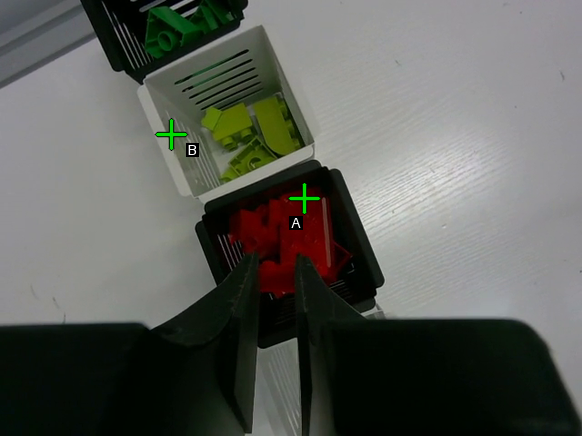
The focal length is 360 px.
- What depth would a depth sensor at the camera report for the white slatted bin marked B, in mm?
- About 207 mm
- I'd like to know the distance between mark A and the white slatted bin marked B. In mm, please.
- About 92 mm
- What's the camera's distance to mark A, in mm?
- About 241 mm
